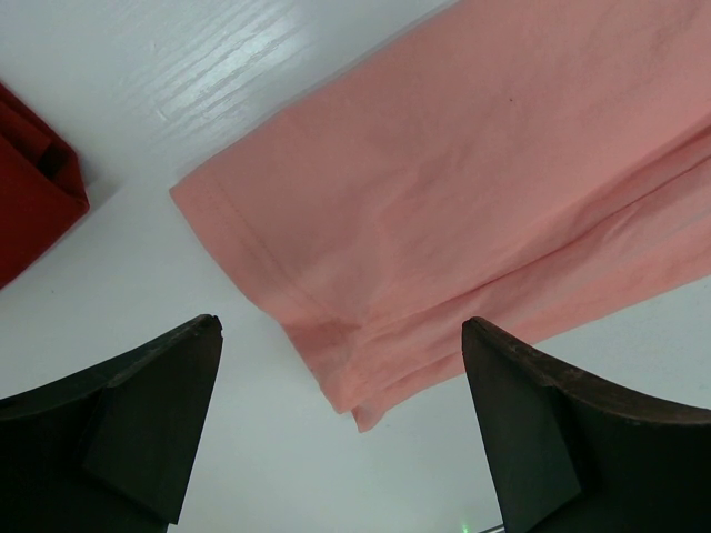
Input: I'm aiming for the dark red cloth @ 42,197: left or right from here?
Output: Left
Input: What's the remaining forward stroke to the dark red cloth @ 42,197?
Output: 0.054 m
